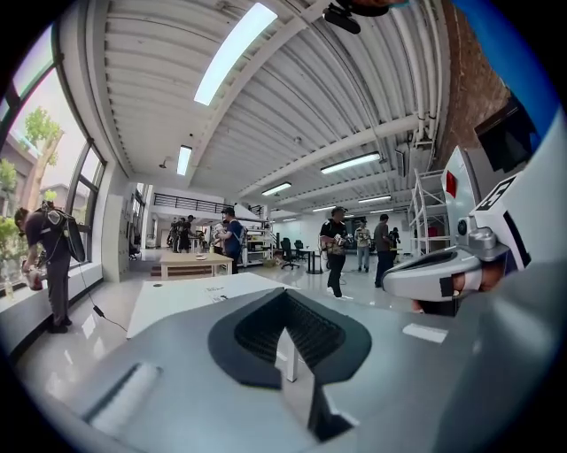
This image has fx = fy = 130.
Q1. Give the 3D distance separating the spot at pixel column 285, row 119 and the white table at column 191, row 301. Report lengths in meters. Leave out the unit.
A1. 2.45

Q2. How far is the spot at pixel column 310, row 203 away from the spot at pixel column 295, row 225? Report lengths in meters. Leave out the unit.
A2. 1.29

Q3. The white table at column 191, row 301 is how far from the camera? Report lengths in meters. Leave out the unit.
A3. 0.50

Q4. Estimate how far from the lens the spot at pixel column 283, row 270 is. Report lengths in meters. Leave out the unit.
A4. 4.54

